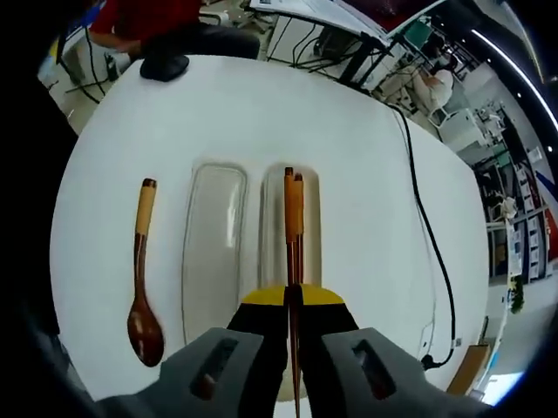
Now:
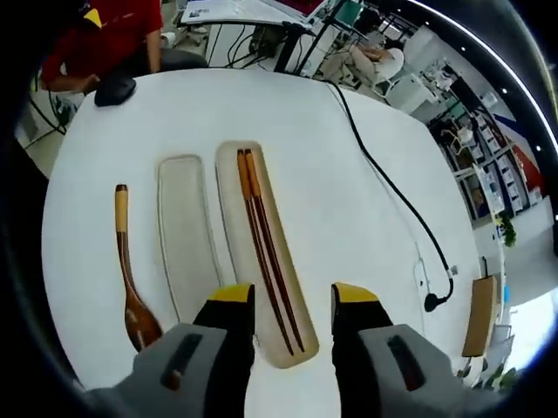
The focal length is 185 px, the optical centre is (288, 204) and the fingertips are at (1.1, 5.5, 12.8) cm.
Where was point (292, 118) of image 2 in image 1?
[353, 145]
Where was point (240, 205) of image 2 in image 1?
[280, 240]
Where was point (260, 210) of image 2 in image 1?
[298, 250]
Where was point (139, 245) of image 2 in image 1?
[157, 254]
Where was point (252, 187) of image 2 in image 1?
[295, 221]
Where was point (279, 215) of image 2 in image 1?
[321, 262]
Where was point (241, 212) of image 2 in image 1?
[279, 250]
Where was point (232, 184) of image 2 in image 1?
[276, 214]
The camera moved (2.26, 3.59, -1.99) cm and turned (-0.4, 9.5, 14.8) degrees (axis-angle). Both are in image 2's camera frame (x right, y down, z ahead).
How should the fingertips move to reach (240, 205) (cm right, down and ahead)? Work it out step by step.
In image 1: (280, 240)
Lens distortion: small
Corrected for the turn = (280, 240) rotated by (0.4, -9.5, -14.8) degrees = (259, 244)
Parallax in y = 244 - 205 = 39 px
Pixels from centre = 244 - 204 = 40 px
Depth = (focal length * move down - pixels from centre * move ahead) / parallax = (185 * 3.59 - 40 * (-1.99)) / 39 = (664.15 - (-79.6)) / 39 = 743.75 / 39 = 19.1 cm
Right of the camera = (x - centre x) * depth / focal length = (240 - 288) * 19.1 / 185 = -5.0 cm
Down from the camera = (y - centre y) * depth / focal length = (205 - 204) * 19.1 / 185 = 0.1 cm
From the fingertips = (right, down, depth) - fingertips = (-5.0, 0.1, 19.1) - (1.1, 5.5, 12.8) = (-6.1, -5.4, 6.3) cm
Between the fingers? no
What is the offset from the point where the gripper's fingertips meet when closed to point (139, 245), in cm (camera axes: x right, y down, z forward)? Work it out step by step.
In image 1: (157, 254)
Lens distortion: too large to triangulate
Estimated depth: about 13.4 cm
Right of the camera: about -14.6 cm
Down from the camera: about 4.0 cm
From the fingertips = (right, down, depth) - fingertips = (-14.6, 4.0, 13.4) - (1.1, 5.5, 12.8) = (-15.7, -1.5, 0.6) cm
Between the fingers? no
